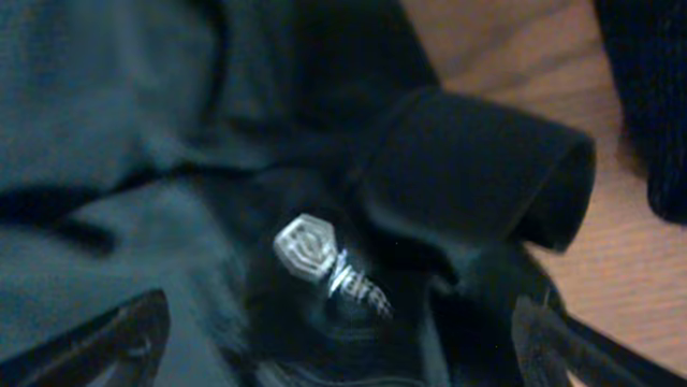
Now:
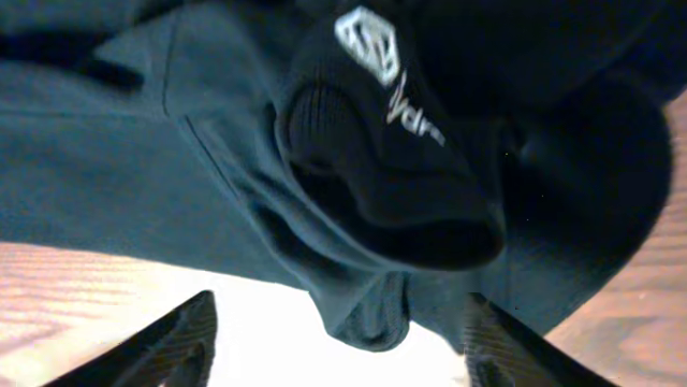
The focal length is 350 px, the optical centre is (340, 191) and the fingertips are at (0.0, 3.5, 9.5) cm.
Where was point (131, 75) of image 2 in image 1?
[110, 234]
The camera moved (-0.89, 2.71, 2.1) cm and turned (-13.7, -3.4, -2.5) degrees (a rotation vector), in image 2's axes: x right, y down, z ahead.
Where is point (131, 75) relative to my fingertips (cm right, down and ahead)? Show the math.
In image 1: (110, 234)
Lens distortion: small
Without the rotation = (110, 234) rotated by (13.7, 3.4, 2.5) degrees = (138, 141)
Disparity in y = 141 - 75 = 66 px
Pixels from centre = 141 - 191 = -50 px
Depth = (focal length * move down - pixels from centre * move ahead) / disparity = (350 * 2.71 - (-50) * 2.1) / 66 = (948.5 - (-105)) / 66 = 1053.5 / 66 = 16.0 cm
Right of the camera = (x - centre x) * depth / focal length = (131 - 340) * 16.0 / 350 = -9.6 cm
Down from the camera = (y - centre y) * depth / focal length = (75 - 191) * 16.0 / 350 = -5.3 cm
Offset = (right, down, depth) - fingertips = (-9.6, -5.3, 16.0) - (0.0, 3.5, 9.5) = (-9.6, -8.8, 6.5) cm
Is that point where the fingertips would close? no
